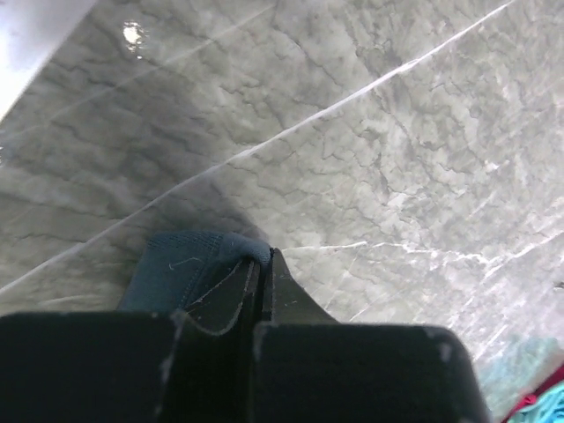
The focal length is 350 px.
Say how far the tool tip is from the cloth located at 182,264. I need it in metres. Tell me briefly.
Something like 0.037 m.
